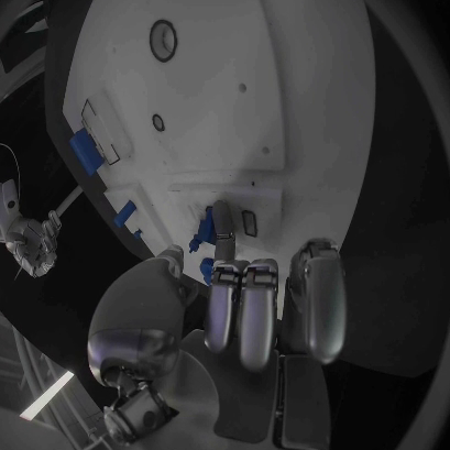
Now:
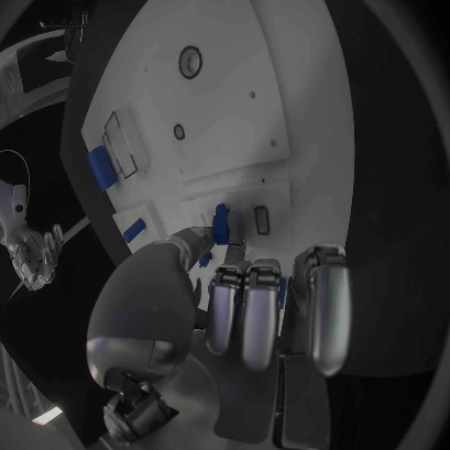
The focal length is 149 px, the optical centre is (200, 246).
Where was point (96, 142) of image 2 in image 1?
[78, 123]
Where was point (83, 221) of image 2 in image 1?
[77, 190]
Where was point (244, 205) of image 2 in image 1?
[232, 206]
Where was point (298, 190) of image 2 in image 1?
[292, 200]
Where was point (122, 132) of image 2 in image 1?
[100, 121]
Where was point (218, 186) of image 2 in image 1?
[205, 180]
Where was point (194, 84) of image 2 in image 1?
[169, 68]
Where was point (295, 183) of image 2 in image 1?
[289, 192]
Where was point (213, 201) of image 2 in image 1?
[201, 198]
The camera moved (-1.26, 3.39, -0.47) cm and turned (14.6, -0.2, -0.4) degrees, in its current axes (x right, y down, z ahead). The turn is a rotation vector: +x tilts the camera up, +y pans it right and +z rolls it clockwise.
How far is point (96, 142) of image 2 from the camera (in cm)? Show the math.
Same point in image 1: (78, 123)
Lens distortion: too large to triangulate
Estimated depth ≈ 20.9 cm
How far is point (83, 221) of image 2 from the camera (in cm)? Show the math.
Same point in image 1: (77, 190)
Lens distortion: too large to triangulate
Estimated depth ≈ 110.2 cm
